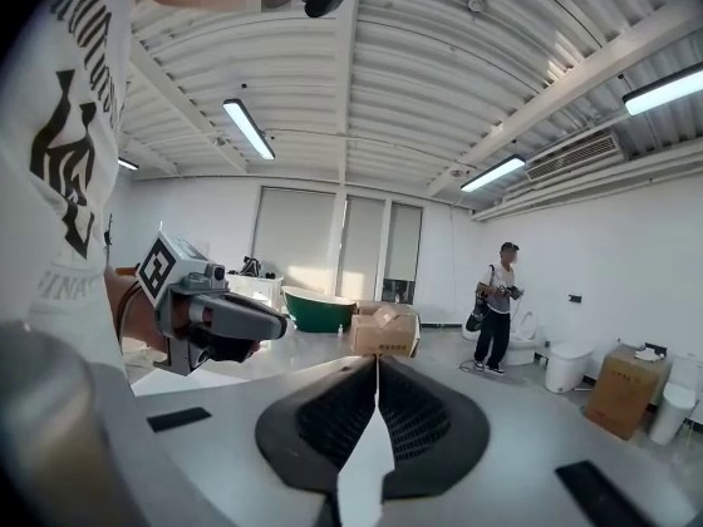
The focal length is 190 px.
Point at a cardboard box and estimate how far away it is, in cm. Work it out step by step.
Position in the image: (389, 331)
Opposite edges: (350, 330), (419, 330)
Size in pixels = 419 - 350 = 69 px
True size ≈ 87.8 cm
Distance = focal length · true size / size in pixels = 190 · 87.8 / 69 = 241.8 cm
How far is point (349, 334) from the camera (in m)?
3.014
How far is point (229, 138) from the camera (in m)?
2.159
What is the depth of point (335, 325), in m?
2.978
